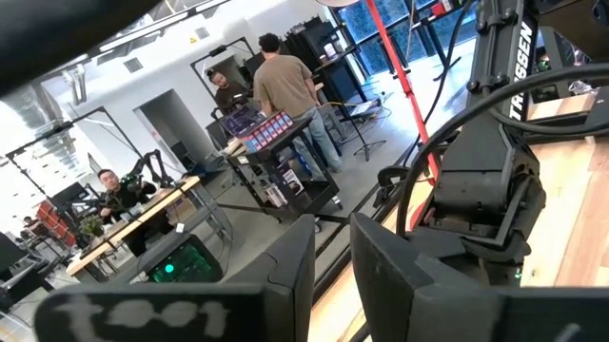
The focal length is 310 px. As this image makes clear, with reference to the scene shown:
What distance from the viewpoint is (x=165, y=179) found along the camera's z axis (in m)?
3.110

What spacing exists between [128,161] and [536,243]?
14.784 feet

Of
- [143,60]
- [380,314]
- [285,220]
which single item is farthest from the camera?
[143,60]

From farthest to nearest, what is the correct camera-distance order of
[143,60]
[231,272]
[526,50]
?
1. [143,60]
2. [231,272]
3. [526,50]

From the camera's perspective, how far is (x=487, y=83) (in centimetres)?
26.5

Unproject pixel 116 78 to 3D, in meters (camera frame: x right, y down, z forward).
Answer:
(-2.807, -1.415, 4.511)

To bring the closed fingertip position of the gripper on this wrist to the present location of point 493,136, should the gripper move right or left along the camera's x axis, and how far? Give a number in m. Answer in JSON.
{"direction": "right", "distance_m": 0.141}

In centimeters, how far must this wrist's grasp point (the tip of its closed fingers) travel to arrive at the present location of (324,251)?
221.2

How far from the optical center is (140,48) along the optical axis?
459.8 centimetres

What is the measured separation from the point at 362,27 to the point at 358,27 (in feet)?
0.204

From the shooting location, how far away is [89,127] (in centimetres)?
389.8

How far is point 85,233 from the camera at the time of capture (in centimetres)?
279.3

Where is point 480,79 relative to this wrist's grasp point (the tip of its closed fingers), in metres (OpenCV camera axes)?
(0.145, -0.104, 0.164)

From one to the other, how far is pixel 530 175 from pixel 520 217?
0.113ft

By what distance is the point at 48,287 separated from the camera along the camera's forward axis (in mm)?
2467

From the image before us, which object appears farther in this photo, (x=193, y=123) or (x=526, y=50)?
(x=193, y=123)

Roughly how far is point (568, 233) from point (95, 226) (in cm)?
332.8

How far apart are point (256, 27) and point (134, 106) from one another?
2.291 meters

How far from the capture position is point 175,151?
4.894 meters

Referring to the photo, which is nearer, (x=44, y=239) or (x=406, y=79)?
(x=406, y=79)

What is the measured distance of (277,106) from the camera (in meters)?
2.701

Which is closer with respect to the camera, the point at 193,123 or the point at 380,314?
the point at 380,314

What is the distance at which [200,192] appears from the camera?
3.100m

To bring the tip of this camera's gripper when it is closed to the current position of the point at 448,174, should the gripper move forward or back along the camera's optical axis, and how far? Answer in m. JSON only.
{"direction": "forward", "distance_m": 0.157}

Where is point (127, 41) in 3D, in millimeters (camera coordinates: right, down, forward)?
(-2574, -1906, 4375)

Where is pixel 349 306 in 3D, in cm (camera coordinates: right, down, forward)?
(7.1, 22.0, 50.9)

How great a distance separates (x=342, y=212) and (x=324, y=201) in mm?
167
